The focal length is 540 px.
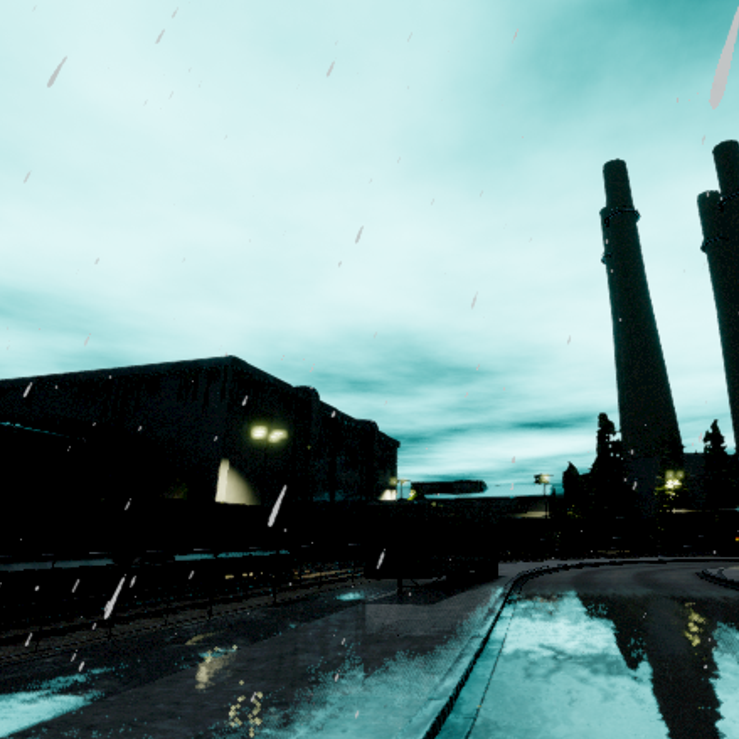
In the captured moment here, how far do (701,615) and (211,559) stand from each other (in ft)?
69.2

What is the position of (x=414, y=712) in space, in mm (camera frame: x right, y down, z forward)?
(716, 4920, 7802)

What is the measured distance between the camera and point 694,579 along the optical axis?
3112 cm

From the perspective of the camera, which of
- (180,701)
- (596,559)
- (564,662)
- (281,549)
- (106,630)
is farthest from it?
(596,559)

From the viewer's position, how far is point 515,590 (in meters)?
26.8

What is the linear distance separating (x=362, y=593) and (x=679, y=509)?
56572 millimetres

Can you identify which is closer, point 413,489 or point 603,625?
point 603,625

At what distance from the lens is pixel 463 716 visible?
8.18m

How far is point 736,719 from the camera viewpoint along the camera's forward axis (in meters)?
7.65

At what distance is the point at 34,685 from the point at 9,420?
31732 millimetres

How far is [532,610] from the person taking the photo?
65.3 ft

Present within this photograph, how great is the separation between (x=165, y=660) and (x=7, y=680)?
3058mm

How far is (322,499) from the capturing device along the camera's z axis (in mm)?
56872

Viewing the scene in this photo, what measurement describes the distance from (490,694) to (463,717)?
5.35 feet

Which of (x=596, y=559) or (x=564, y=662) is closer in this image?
(x=564, y=662)

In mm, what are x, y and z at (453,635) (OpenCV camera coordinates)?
(2245, 6797, 13712)

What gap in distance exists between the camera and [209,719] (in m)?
7.93

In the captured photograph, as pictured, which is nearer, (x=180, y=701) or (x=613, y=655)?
(x=180, y=701)

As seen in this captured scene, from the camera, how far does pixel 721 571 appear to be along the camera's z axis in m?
33.4

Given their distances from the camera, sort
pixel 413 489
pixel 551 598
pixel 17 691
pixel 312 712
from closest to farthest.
pixel 312 712 → pixel 17 691 → pixel 551 598 → pixel 413 489

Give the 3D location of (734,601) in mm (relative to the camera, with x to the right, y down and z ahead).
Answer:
(15083, 9637, 20811)

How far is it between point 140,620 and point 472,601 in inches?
448

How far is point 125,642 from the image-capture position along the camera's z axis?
1511cm
